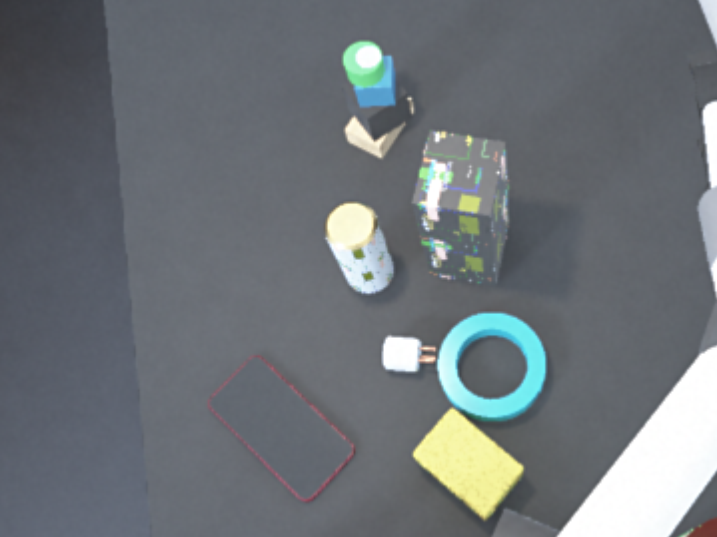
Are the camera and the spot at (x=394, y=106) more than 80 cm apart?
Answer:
yes
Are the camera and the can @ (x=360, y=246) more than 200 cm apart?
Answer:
no
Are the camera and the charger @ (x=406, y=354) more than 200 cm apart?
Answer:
no
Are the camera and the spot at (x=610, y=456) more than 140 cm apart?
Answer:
no
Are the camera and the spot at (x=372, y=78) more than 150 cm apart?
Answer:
no
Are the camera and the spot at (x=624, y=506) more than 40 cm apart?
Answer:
yes
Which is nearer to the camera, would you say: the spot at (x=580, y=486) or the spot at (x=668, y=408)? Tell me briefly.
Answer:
The spot at (x=668, y=408), it seems.
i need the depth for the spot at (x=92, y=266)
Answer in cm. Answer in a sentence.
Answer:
It's 213.8 cm away.
